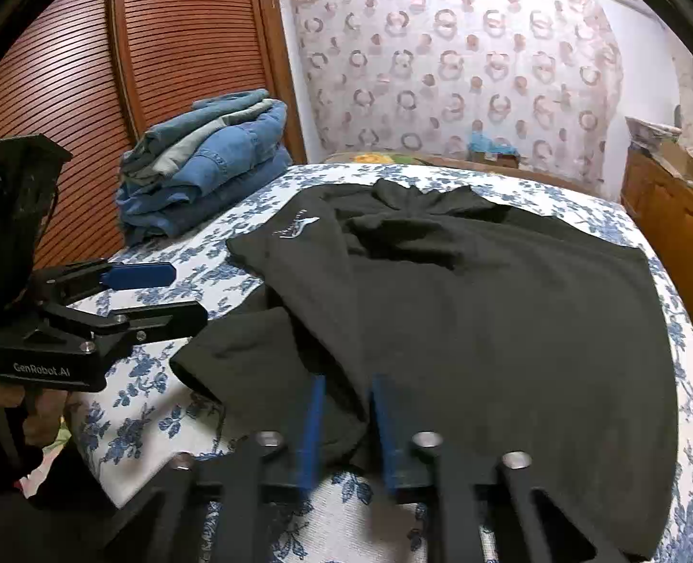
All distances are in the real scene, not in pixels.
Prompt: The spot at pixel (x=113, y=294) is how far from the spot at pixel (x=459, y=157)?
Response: About 197 cm, straight-line.

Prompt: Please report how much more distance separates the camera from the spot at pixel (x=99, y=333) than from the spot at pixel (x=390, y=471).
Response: Roughly 6 cm.

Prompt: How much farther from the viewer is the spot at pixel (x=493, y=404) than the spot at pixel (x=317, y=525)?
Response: 3 cm, approximately.

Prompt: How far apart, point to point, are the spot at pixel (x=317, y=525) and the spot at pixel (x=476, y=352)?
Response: Around 13 cm.

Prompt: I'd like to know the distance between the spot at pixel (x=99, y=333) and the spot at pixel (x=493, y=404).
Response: I'd say 21 cm.

